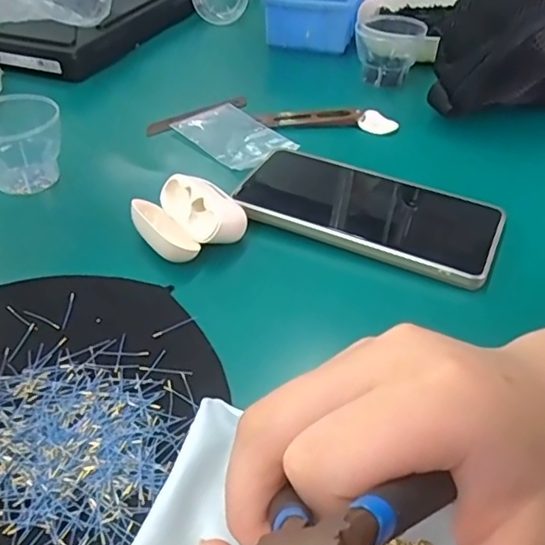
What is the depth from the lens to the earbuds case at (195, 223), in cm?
34.9
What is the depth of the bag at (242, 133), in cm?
45.1
